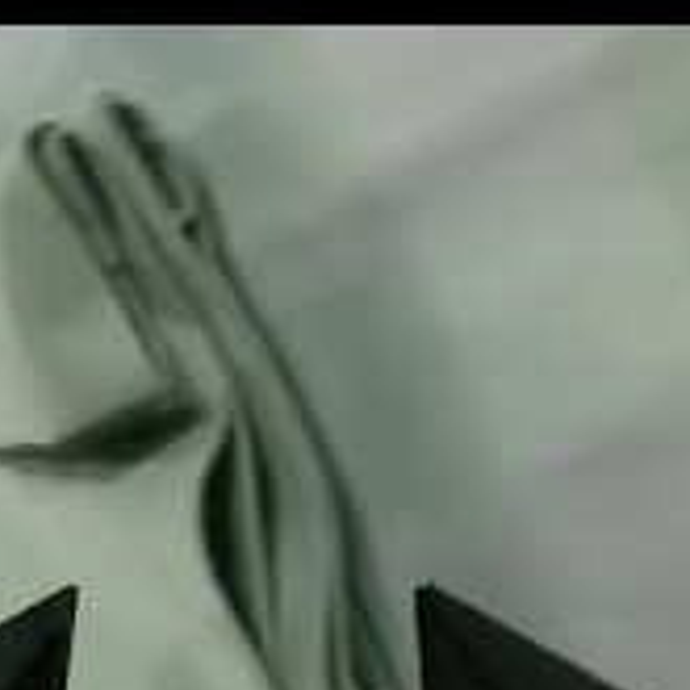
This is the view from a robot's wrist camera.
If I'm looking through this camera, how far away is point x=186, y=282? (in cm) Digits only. 18.5
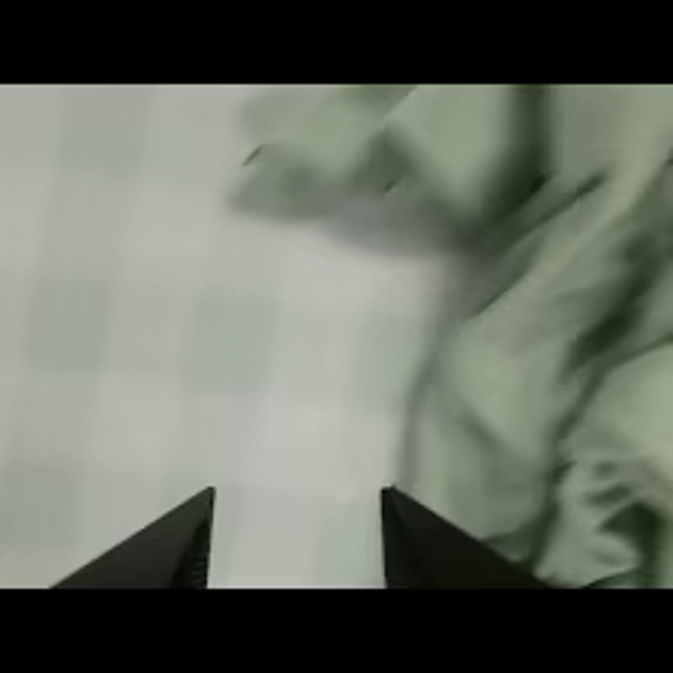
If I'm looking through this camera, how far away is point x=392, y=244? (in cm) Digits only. 32.7
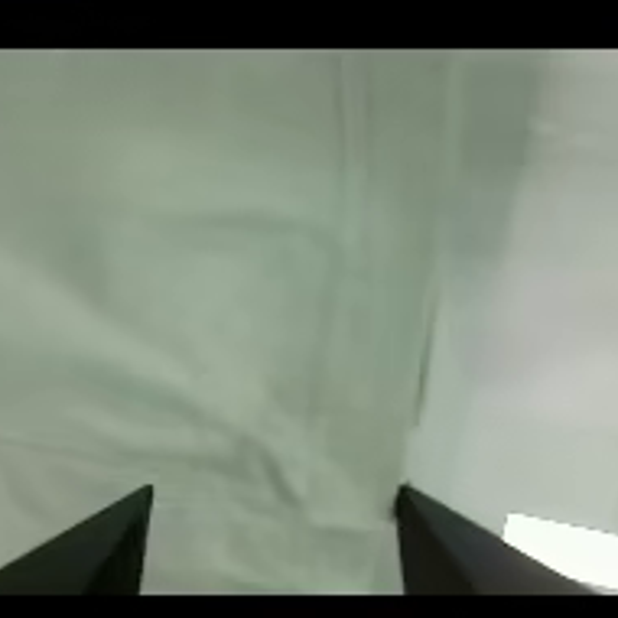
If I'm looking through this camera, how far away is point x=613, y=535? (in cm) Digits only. 20.8
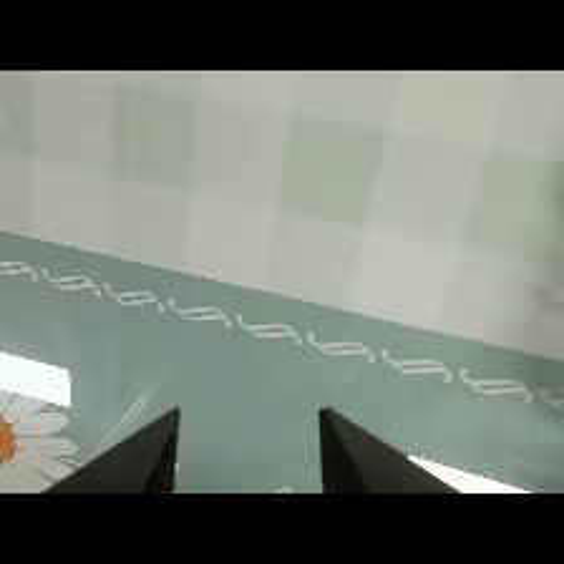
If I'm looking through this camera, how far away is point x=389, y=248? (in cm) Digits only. 25.9
